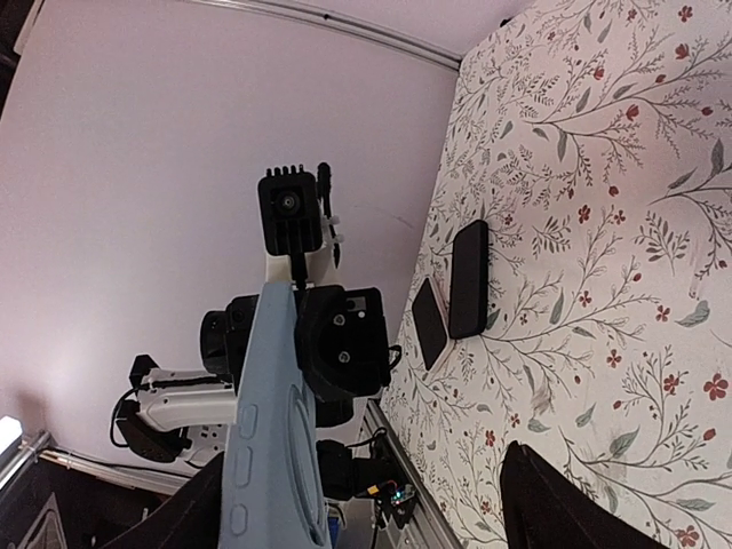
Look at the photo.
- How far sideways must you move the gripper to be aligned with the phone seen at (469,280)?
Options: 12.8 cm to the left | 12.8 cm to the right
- 12.8 cm to the right
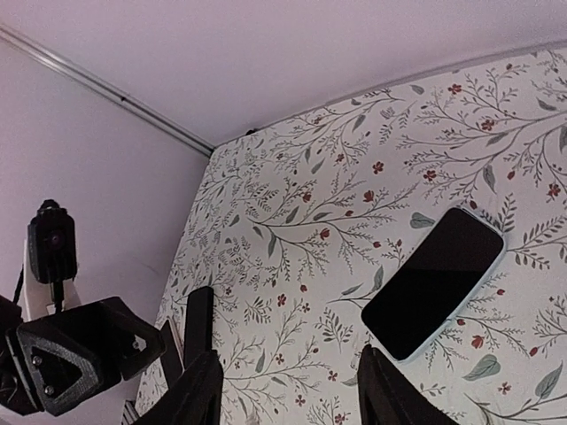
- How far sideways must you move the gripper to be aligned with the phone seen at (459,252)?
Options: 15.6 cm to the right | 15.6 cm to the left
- 15.6 cm to the right
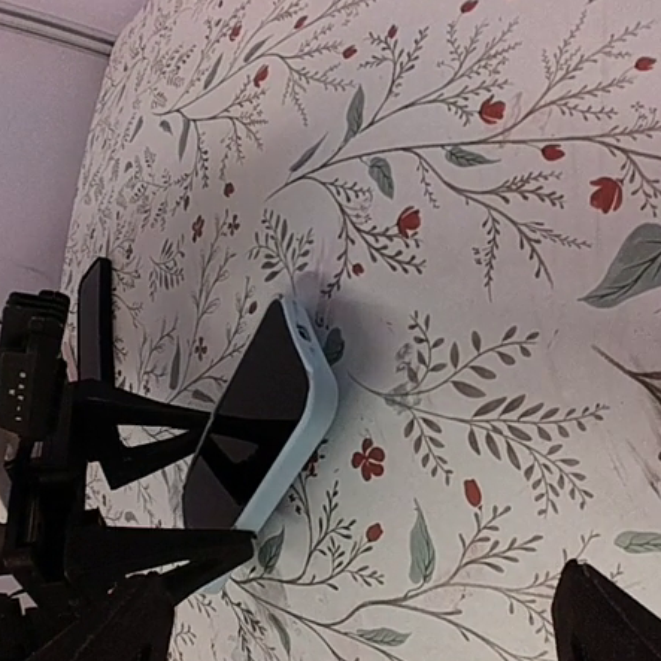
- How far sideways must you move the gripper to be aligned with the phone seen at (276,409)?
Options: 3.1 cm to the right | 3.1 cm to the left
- 3.1 cm to the left
